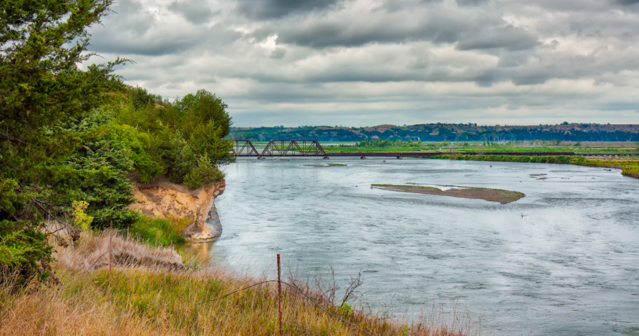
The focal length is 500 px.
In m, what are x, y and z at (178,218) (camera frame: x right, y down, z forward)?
(-9.88, 3.51, 35.03)

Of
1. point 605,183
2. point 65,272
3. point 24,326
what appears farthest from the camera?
point 605,183

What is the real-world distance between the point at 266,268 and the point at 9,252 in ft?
54.1

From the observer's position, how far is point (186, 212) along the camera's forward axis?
36.2 m

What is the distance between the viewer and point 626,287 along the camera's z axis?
2350 cm

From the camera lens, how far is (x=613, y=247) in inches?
1246

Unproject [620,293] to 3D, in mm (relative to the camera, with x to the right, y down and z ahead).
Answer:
(13606, 5682, 22656)

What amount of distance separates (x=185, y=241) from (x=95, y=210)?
29.7 ft

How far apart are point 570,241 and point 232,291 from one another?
92.5 ft

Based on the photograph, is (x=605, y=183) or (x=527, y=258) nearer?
(x=527, y=258)

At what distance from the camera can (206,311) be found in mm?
11984

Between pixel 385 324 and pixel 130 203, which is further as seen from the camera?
pixel 130 203

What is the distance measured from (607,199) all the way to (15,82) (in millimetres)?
60229

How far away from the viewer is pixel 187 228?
3519 cm

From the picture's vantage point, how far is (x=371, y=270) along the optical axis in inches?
1039

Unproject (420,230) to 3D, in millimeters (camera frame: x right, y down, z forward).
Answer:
(7762, 4752, 38375)

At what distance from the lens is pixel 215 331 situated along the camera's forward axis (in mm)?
10297

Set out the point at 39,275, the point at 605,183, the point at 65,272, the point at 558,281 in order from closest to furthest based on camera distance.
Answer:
the point at 39,275 → the point at 65,272 → the point at 558,281 → the point at 605,183

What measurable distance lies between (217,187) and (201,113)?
28.5 meters

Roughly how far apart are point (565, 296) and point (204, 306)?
17.3 meters

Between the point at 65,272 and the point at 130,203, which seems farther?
the point at 130,203

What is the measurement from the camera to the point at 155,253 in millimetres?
20156

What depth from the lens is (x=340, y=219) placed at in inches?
1735
